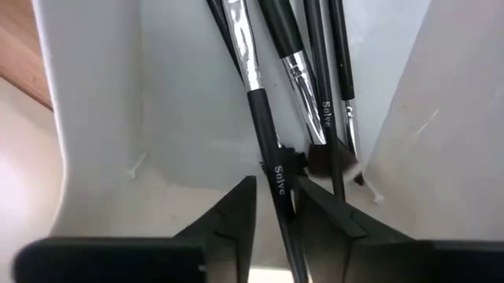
**Using the camera on my hand, how far up or down is the brush handle at (x=272, y=158) from where I point? I need it in m. Answer in JSON. Count down as positive.**
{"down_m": -0.015}

**What's the z-distance of the brush handle at (x=272, y=158) from the camera? I need it in m. Answer in JSON.**
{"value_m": 0.101}

**Determine the left-right offset of the brush handle at (x=272, y=158) from the fingertips. I need it in m. Answer in JSON. Positive means right.**
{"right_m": -0.003}

